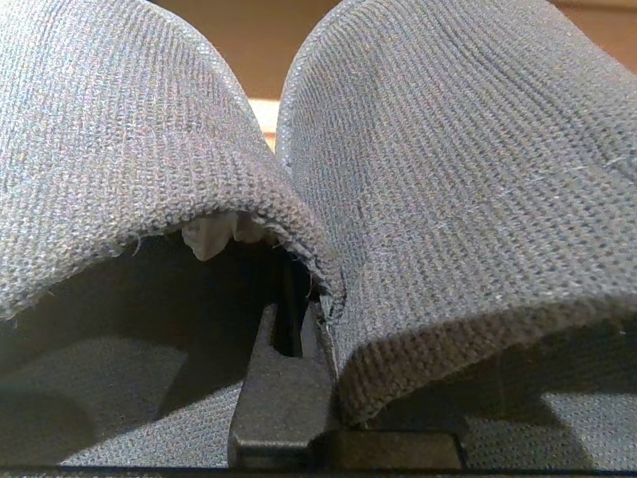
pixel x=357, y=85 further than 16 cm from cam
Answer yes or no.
No

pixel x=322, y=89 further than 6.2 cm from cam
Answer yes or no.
Yes

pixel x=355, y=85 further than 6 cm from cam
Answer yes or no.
Yes

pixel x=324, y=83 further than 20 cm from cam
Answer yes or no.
No

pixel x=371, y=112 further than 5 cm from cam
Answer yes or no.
Yes

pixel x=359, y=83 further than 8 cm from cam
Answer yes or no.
Yes

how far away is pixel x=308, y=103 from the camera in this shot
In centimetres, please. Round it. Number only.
13

